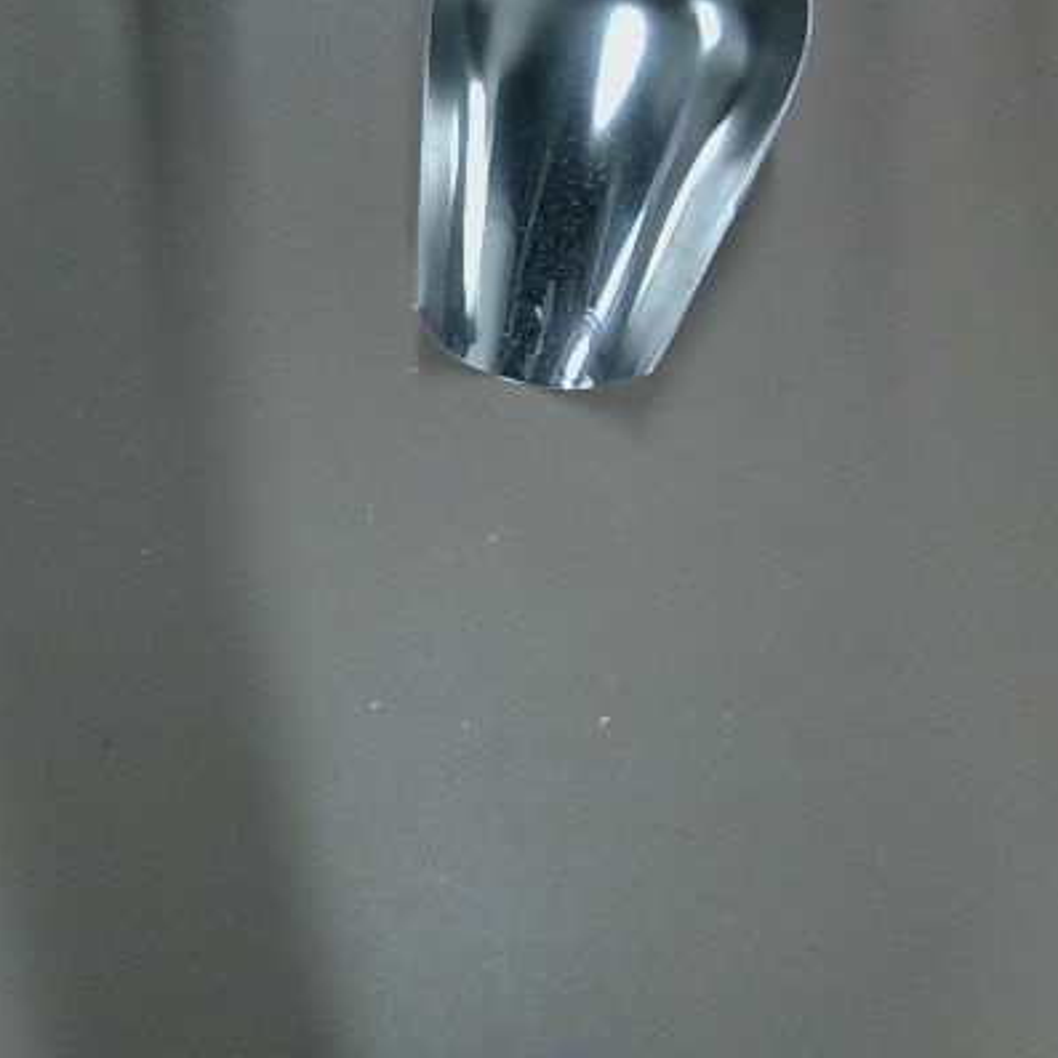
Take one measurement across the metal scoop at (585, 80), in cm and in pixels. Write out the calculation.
True span ≈ 9.4 cm
Endpoints: (430, 66), (788, 99)
Apparent span = √((788 - 430)² + (99 - 66)²) = 360 px
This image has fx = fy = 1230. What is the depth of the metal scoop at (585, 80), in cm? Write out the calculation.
Depth = focal length · true span / apparent span = 1230 · 9.4 / 360 = 32.1 cm
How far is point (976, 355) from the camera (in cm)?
35.5
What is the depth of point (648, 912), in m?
0.36
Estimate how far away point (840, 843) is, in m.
0.36
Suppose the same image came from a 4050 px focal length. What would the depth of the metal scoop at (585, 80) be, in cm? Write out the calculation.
Depth = focal length · true span / apparent span = 4050 · 9.4 / 360 = 105.8 cm
